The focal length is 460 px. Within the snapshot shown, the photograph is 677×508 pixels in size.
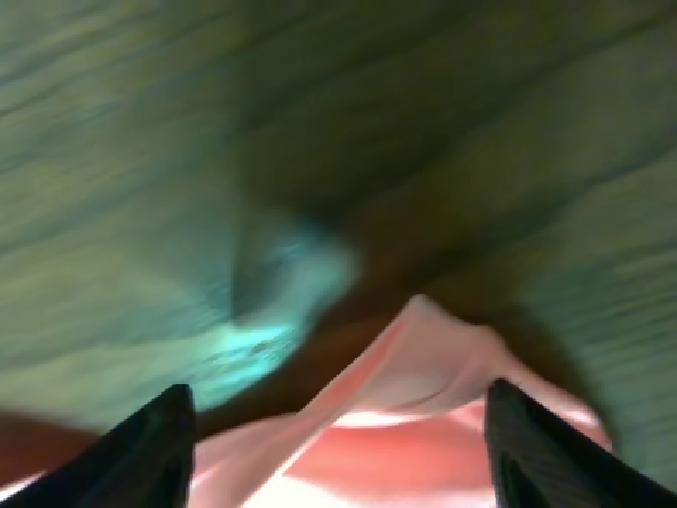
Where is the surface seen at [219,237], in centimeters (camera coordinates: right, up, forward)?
(-2.8, 0.4, 10.9)

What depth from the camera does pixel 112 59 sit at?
0.326 feet

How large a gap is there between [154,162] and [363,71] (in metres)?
0.052

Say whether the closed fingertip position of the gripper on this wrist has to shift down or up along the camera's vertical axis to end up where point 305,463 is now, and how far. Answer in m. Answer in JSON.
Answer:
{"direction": "down", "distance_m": 0.020}

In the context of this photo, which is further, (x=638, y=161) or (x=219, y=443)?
(x=219, y=443)

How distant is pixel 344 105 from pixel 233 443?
0.091 metres

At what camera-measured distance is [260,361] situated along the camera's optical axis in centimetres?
11.7

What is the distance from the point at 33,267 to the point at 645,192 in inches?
5.73

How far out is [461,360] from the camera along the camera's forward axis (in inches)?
4.17

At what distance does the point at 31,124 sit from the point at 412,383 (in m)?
0.107

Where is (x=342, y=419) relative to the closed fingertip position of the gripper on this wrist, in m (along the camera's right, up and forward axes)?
(0.001, -0.006, 0.018)

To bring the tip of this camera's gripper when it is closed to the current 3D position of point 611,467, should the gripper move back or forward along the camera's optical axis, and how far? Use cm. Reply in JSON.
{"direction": "back", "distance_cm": 3.4}

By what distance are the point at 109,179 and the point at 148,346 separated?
0.044 m

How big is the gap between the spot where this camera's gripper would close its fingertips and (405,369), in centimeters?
2.1

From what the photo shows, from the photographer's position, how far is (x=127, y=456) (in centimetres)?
6.6

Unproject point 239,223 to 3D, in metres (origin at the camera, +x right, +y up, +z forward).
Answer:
(-0.023, 0.007, 0.107)

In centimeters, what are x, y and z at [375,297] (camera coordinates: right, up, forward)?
(0.9, -1.0, 10.9)

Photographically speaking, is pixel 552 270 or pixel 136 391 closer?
pixel 552 270

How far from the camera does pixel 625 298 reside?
103 millimetres

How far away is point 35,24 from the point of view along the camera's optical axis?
0.099 meters

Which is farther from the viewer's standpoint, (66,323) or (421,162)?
(66,323)

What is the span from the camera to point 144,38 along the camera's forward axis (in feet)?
0.320

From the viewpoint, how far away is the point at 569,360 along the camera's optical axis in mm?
109

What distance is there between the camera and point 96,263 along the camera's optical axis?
114 millimetres

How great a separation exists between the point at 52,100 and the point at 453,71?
3.52 inches
